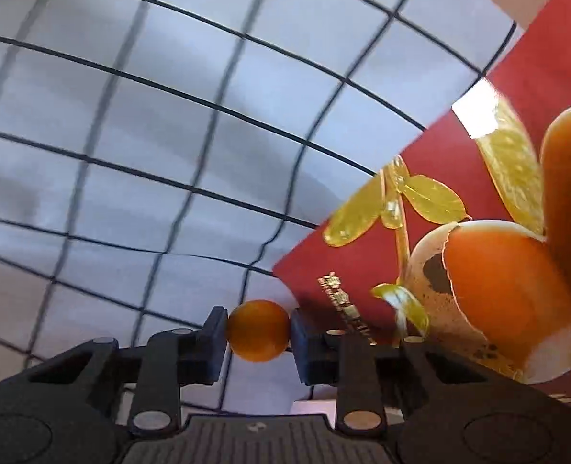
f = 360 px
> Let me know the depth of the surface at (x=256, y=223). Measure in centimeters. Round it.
about 17 centimeters
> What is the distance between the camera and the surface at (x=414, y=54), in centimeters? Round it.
about 13 centimeters
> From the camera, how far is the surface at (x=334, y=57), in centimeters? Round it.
about 13 centimeters
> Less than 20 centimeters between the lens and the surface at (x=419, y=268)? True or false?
true
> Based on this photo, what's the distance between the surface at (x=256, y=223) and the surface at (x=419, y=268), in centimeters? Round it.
about 8 centimeters
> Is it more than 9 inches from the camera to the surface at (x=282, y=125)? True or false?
false
